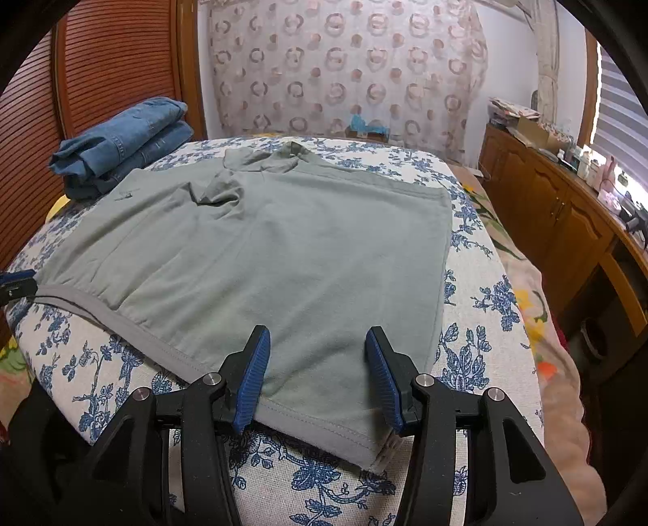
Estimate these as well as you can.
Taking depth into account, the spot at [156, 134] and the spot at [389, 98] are 185.0 centimeters apart.
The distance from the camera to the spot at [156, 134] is 35.1 centimeters.
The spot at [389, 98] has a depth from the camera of 157.3 centimeters.
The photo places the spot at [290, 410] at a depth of 9.9 centimeters.
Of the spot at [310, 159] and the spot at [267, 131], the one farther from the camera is the spot at [267, 131].
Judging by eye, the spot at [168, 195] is 25.3 centimeters from the camera.
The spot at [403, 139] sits 176.5 centimeters from the camera.
